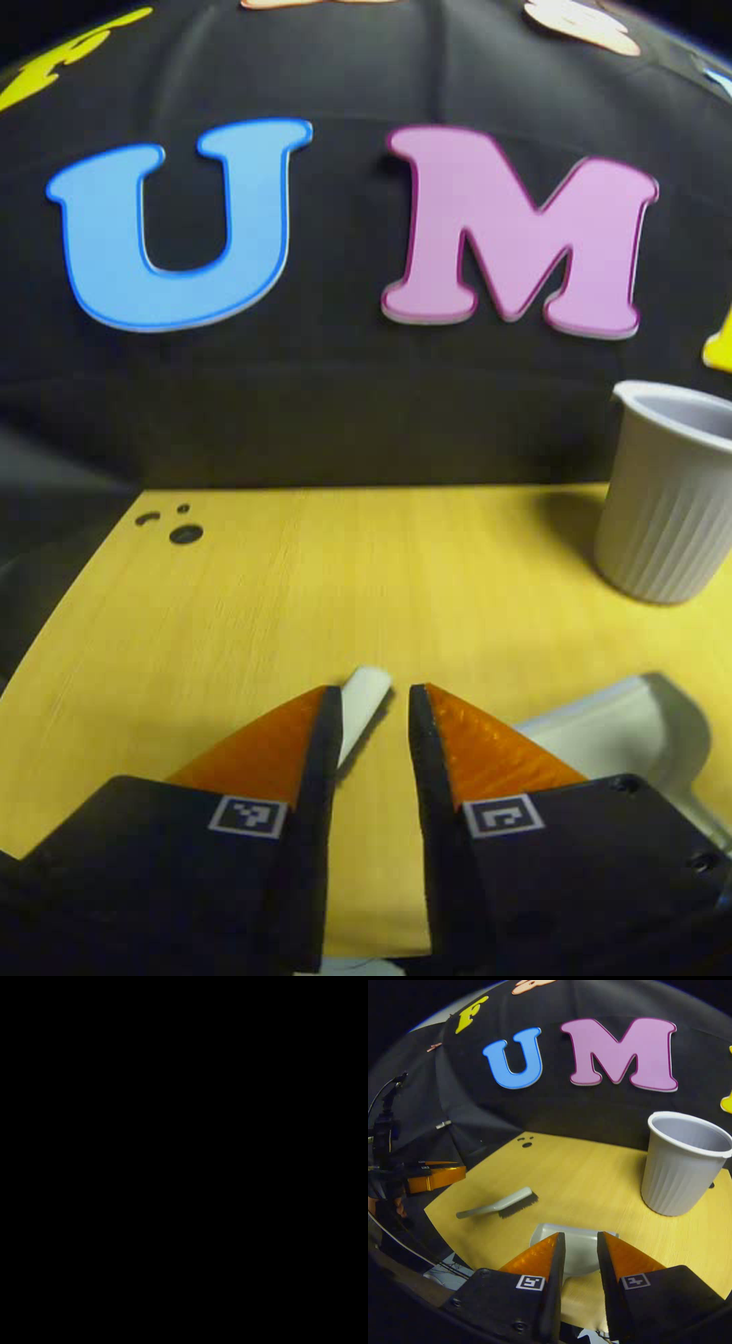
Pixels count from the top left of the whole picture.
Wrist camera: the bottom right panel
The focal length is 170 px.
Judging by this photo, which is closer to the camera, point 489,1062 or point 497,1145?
point 489,1062

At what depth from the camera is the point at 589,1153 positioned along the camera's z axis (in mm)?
657

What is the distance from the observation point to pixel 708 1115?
11.57 inches

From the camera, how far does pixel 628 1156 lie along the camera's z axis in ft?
1.916

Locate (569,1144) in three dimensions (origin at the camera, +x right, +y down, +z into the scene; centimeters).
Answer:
(8.8, -9.3, 75.0)

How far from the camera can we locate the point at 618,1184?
48.2 centimetres

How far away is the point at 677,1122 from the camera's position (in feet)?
1.170

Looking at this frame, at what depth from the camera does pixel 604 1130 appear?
59.4cm

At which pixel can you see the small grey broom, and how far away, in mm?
[497, 1207], 445 mm

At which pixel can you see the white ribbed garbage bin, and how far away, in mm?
[682,1167], 231 mm

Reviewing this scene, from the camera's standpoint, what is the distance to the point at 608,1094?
0.460 metres

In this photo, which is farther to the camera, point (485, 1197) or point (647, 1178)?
point (485, 1197)

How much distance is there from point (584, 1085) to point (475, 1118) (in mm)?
608

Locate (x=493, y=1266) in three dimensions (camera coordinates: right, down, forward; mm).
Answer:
(-173, 315, 334)

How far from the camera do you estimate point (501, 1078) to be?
616mm

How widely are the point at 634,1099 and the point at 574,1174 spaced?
0.360 meters

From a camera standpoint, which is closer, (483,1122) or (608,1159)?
(608,1159)

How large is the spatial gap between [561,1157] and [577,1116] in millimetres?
205

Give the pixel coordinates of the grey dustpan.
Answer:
(578, 1256)

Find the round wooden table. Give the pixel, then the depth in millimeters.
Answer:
(583, 1177), 546 millimeters

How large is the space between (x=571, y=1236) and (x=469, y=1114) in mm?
818
